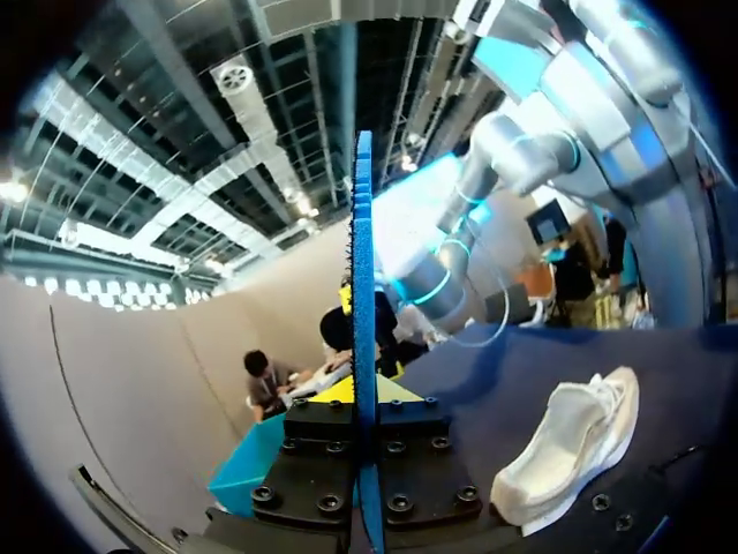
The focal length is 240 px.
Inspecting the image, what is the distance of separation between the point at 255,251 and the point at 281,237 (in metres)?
1.030

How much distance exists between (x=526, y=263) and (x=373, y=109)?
5674 millimetres

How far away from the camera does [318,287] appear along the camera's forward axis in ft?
7.938

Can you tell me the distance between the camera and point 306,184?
22.677ft

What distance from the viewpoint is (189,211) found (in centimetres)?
468.8

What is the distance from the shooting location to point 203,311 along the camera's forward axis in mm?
2114

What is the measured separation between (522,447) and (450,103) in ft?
25.996

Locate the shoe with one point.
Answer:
(570, 446)

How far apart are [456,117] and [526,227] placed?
5574mm

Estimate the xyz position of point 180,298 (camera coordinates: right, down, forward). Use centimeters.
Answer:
(-603.2, 50.3, 620.4)

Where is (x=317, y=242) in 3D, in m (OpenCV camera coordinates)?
(-0.507, -0.410, 2.456)

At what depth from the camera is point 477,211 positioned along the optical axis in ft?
5.937

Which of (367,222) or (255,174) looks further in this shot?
(255,174)

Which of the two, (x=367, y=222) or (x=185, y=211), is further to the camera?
(x=185, y=211)

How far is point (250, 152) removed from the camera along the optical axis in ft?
14.741

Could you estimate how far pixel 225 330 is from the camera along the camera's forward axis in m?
2.232

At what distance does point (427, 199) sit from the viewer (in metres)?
1.918

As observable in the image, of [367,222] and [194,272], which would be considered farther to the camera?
[194,272]
